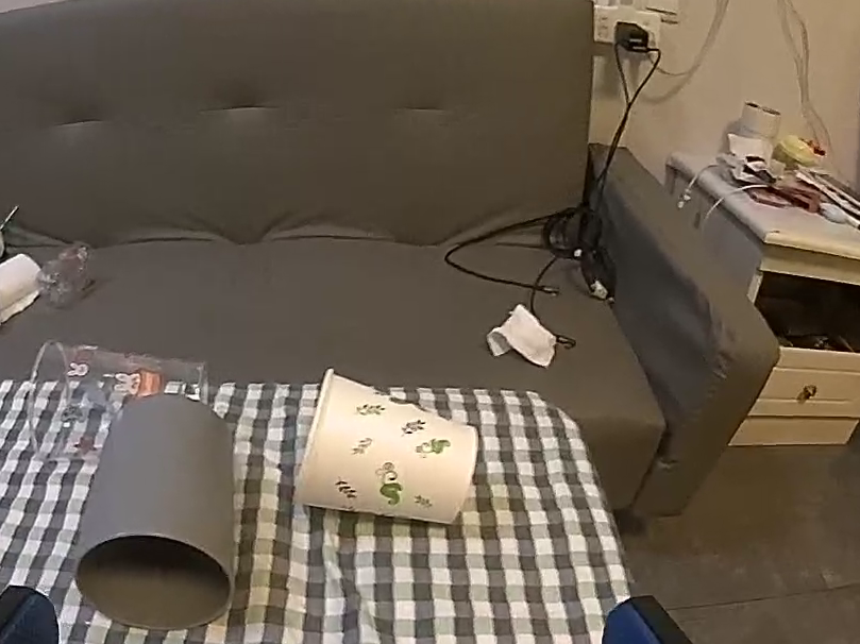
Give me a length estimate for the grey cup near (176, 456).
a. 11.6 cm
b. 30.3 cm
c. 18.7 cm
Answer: a.
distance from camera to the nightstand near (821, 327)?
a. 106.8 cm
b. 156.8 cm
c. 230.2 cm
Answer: a.
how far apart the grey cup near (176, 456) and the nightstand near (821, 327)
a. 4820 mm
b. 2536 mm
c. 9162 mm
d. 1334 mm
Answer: d.
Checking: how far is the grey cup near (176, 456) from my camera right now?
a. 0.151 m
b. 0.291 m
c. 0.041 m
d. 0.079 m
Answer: b.
